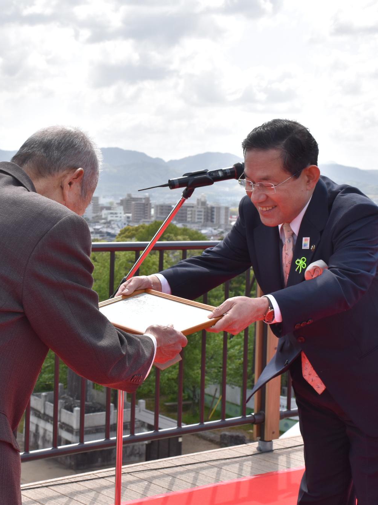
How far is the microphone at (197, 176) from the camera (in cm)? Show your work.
Edges: (137, 190), (244, 169)
Real size parallel to the image plane ≈ 39.5 cm
Size in the image = √((244 − 137)² + (190 − 169)²) = 109 px
Focal length ≈ 660 px
Distance from the camera = focal length × real size ÷ size in the image = 660 × 39.5 ÷ 109 = 239.2 cm
